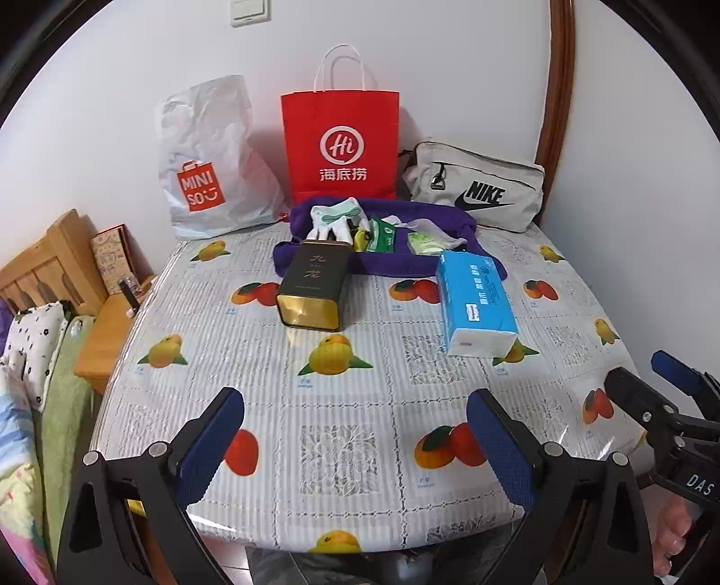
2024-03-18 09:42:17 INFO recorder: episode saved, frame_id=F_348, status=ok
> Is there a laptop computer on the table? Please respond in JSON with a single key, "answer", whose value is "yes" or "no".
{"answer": "no"}
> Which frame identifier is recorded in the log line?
F_348
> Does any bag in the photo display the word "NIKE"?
Yes, one of the bags displays the word "NIKE".
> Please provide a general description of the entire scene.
The photo shows a table with a fruit-patterned cover, on which several bags stand against a white wall behind a purple item holding various small goods. A dark box-like container and a blue and white package rest nearer the middle of the table. Part of a bed is visible on the left, and dark gripper parts appear along the lower edge and at the right.
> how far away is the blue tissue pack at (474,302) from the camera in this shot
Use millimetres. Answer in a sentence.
The camera sees the blue tissue pack at (474,302) at a depth of 324 mm.
